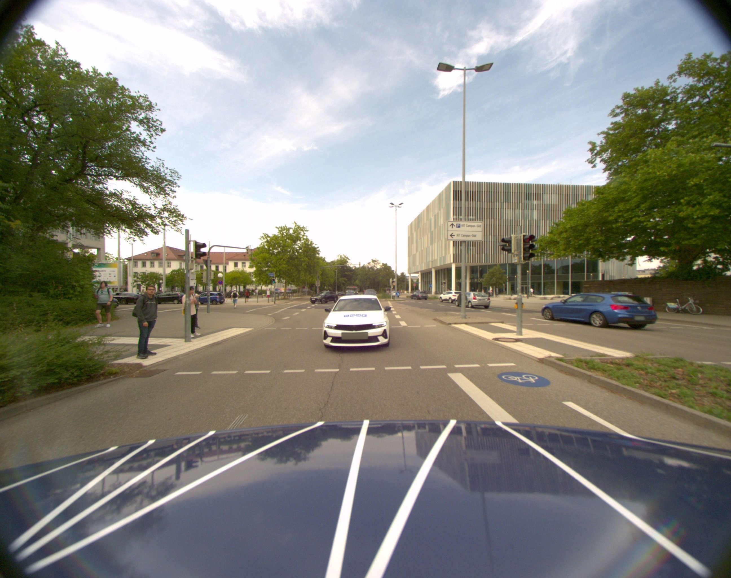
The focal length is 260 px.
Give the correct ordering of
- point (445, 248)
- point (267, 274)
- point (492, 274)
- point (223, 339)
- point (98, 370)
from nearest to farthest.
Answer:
point (98, 370) < point (223, 339) < point (267, 274) < point (492, 274) < point (445, 248)

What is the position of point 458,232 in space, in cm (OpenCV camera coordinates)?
(435, -280, 1222)

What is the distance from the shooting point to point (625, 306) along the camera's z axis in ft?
30.7

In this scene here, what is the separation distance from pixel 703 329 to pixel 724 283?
23.2 feet

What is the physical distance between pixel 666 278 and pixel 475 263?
50.2 meters

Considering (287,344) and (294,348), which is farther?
(287,344)

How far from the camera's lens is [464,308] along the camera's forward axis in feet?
75.2

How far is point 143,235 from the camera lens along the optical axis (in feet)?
58.8

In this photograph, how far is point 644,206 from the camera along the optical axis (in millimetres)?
13682

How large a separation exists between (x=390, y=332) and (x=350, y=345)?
404 cm

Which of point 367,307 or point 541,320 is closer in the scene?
point 367,307

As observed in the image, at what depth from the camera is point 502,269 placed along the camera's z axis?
152 ft

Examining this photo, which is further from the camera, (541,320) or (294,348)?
(541,320)

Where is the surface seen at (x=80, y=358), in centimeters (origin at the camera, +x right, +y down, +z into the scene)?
(-474, 110, 425)

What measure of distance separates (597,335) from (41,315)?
1932cm

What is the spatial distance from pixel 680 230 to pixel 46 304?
28.6m

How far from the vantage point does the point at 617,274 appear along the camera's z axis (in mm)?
61138

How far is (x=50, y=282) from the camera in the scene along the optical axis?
10.4 m

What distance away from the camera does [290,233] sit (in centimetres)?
4287

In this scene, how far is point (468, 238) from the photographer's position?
12213 mm

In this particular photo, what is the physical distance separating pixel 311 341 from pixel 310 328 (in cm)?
327

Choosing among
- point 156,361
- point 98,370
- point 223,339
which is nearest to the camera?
point 98,370

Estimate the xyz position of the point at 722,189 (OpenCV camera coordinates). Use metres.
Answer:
(18.92, -5.45, 13.67)
